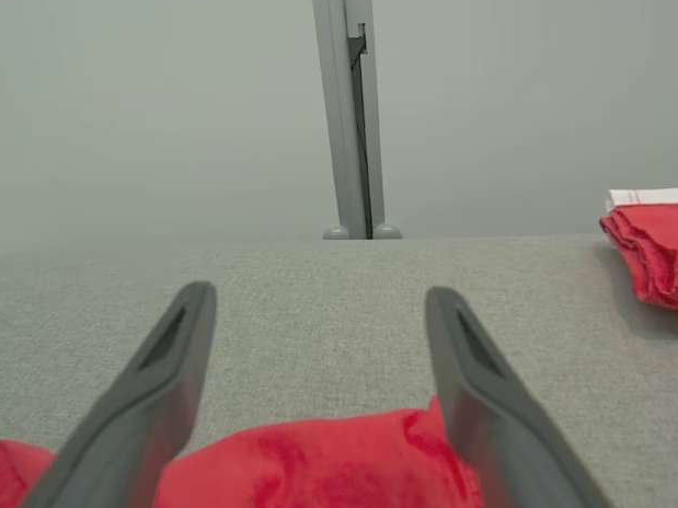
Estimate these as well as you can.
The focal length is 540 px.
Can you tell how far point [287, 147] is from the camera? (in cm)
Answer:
Close to 69.6 centimetres.
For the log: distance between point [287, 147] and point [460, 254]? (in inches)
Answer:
Around 14.3 inches, point to point.
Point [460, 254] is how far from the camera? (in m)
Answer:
Around 0.398 metres.
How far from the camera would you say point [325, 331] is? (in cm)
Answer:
Depth: 31.4 centimetres.
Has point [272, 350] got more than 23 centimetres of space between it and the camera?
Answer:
Yes.
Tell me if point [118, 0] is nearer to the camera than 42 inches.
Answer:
Yes.
